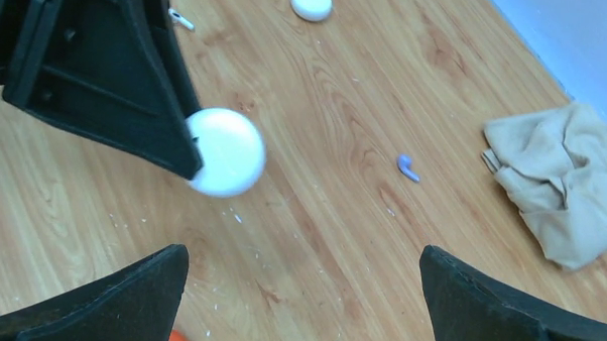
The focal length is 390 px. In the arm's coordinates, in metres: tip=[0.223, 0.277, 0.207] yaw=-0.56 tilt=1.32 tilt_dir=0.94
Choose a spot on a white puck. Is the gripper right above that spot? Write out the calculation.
White puck: pixel (311, 1)
Spot straight below the gripper: (245, 326)
Gap right in the image ≈ 0.043 m
Gap up in the image ≈ 0.366 m
Image right, in the arm's axes = (cos(yaw), sin(yaw)) = (cos(-0.56), sin(-0.56)) = (0.847, -0.531)
Image up, in the arm's axes = (-sin(yaw), cos(yaw)) = (0.531, 0.847)
Move = gap right * image right + gap up * image up = 0.043 * (0.847, -0.531) + 0.366 * (0.531, 0.847) = (0.231, 0.287) m
Target = tip + move = (0.223, 0.277) + (0.231, 0.287) = (0.454, 0.564) m
Length of the move = sqrt(0.231^2 + 0.287^2) = 0.368 m
Lined up (within 0.02 m)? 0.368 >= 0.02, so no
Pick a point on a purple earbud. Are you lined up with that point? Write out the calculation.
Purple earbud: pixel (406, 167)
Spot straight below the gripper: (245, 326)
Gap right in the image ≈ 0.156 m
Gap up in the image ≈ 0.169 m
Image right, in the arm's axes = (cos(yaw), sin(yaw)) = (cos(-0.56), sin(-0.56)) = (0.847, -0.531)
Image up, in the arm's axes = (-sin(yaw), cos(yaw)) = (0.531, 0.847)
Move = gap right * image right + gap up * image up = 0.156 * (0.847, -0.531) + 0.169 * (0.531, 0.847) = (0.222, 0.060) m
Target = tip + move = (0.223, 0.277) + (0.222, 0.060) = (0.445, 0.337) m
Length of the move = sqrt(0.222^2 + 0.060^2) = 0.230 m
Lined up (within 0.02 m)? 0.230 >= 0.02, so no
